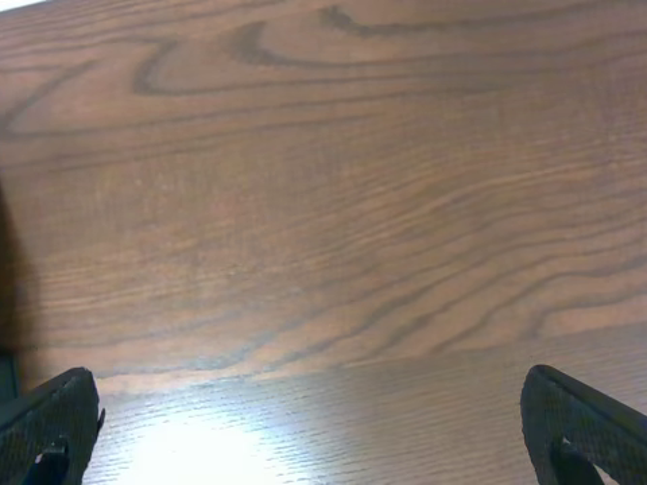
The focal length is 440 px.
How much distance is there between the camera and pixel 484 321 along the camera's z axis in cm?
33.5

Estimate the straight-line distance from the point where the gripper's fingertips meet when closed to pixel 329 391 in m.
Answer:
0.258

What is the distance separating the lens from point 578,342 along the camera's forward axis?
0.330m

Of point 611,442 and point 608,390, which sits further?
point 608,390

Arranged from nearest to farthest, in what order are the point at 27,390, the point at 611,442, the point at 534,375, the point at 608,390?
the point at 611,442, the point at 534,375, the point at 608,390, the point at 27,390

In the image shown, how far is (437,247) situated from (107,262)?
10.56 inches

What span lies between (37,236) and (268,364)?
0.226 m

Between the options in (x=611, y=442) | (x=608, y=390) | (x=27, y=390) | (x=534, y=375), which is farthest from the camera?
(x=27, y=390)

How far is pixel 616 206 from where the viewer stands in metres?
0.334

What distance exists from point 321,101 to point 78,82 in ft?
0.695

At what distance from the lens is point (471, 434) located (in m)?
0.332

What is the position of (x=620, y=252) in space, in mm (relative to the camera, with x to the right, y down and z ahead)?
(220, 7, 332)

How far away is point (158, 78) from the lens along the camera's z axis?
36.2cm

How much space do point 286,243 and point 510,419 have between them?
214mm

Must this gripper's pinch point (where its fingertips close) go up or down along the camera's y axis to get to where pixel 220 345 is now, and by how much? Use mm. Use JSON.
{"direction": "down", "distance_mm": 48}

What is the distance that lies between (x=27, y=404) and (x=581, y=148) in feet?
1.230

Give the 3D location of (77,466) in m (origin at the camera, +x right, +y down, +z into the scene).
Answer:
(-0.050, 0.045, 0.086)

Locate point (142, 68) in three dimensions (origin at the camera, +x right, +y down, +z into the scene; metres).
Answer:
(-0.154, -0.149, 0.363)

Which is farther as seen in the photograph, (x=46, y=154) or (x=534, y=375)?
(x=46, y=154)

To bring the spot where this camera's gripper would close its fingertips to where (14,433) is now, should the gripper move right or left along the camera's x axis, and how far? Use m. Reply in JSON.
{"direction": "left", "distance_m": 0.045}

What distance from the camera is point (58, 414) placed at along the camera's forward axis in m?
0.079

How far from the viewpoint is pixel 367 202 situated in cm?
34.5

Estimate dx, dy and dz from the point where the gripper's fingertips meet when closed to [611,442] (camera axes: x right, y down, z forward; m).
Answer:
(0.050, -0.003, -0.025)

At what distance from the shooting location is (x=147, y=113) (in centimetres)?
36.1

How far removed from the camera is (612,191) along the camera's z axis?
0.335 meters

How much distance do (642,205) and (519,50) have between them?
5.85 inches

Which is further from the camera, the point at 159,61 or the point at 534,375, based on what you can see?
the point at 159,61
